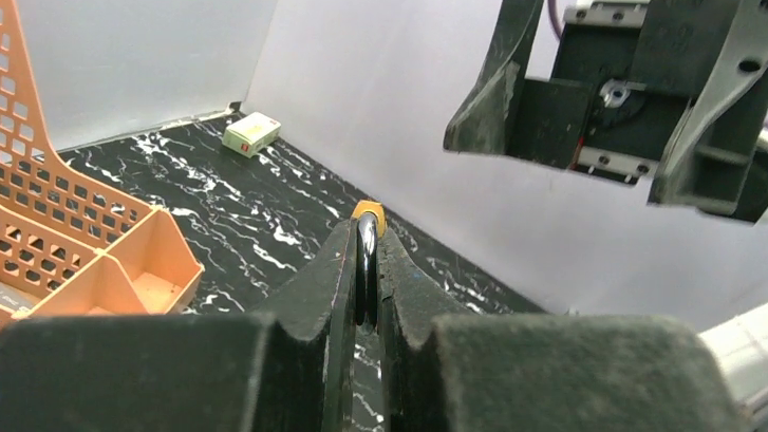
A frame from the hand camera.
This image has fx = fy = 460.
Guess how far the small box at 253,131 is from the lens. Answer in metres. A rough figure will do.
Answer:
0.79 metres
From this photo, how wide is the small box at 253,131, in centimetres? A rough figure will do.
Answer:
8 centimetres
